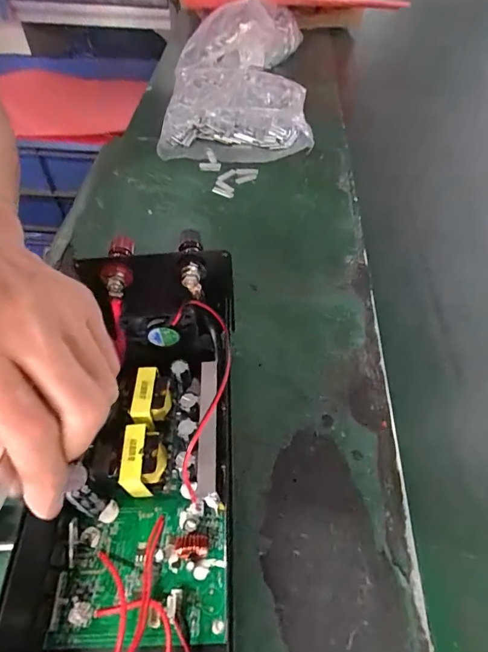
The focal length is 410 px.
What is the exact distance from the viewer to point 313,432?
29.1 cm

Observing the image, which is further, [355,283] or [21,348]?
[355,283]

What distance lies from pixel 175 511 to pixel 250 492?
47mm

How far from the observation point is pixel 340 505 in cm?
26.1

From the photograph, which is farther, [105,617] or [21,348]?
[105,617]

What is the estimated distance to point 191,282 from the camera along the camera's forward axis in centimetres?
25.5

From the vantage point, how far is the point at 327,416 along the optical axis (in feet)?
0.973

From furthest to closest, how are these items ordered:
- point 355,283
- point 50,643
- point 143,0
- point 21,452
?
1. point 143,0
2. point 355,283
3. point 50,643
4. point 21,452

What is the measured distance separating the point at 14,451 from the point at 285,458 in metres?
0.172

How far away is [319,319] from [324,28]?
671 mm

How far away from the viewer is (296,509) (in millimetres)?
258

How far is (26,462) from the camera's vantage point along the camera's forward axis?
159 mm

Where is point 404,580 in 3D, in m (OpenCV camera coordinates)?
(0.090, 0.143, 0.235)

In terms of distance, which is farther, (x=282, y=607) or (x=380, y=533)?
(x=380, y=533)

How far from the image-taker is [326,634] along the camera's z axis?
8.72 inches

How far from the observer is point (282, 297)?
1.188 ft

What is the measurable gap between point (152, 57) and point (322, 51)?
348mm

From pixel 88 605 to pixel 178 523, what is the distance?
58 millimetres

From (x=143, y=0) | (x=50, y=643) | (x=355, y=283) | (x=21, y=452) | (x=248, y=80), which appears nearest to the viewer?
(x=21, y=452)

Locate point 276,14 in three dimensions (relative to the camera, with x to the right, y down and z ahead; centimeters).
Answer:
(4.7, -44.0, 58.1)

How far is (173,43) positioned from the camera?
79.9 cm

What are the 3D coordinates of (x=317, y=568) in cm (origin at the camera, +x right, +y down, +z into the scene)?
(4.2, 13.8, 23.8)

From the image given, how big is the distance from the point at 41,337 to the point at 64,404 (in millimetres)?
28
